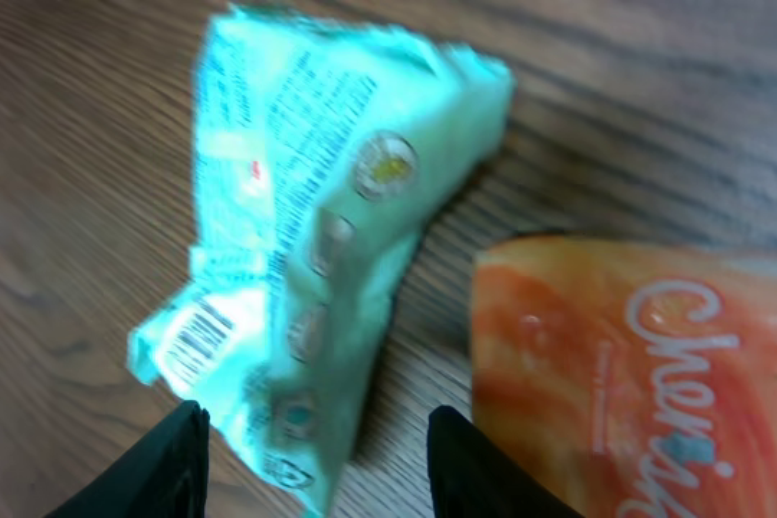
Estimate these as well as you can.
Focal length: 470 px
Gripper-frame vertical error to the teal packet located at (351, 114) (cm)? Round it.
up by 6
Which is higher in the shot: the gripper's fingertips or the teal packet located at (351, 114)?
the teal packet located at (351, 114)
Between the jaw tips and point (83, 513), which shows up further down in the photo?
point (83, 513)
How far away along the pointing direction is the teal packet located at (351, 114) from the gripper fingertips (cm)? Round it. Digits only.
2
